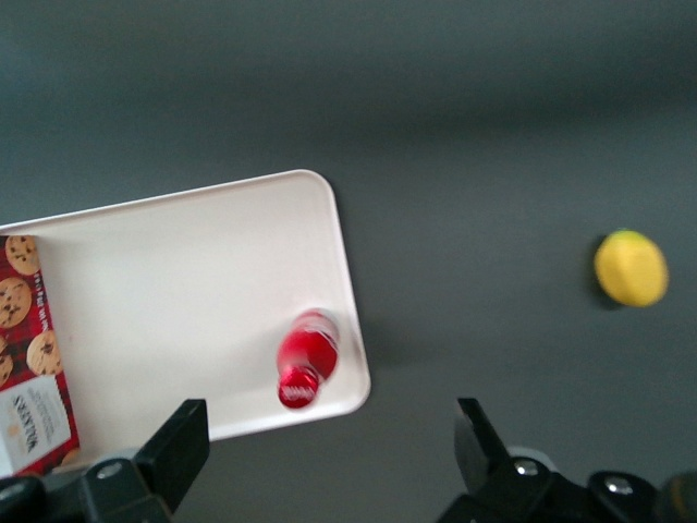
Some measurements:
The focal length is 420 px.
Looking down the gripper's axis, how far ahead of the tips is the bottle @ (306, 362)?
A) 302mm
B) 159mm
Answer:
B
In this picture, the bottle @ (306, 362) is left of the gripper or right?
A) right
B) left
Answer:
B
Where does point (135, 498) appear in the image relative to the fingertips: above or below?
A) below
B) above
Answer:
A
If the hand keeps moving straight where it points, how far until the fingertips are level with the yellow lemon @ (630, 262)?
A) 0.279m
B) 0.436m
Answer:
A
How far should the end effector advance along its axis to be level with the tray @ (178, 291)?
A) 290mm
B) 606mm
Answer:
A
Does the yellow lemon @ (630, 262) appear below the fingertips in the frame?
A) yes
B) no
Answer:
B
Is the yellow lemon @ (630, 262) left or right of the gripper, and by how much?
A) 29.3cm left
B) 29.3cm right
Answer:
B
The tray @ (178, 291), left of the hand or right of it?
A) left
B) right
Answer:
A
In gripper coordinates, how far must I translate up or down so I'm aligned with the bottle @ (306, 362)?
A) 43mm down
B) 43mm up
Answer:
A
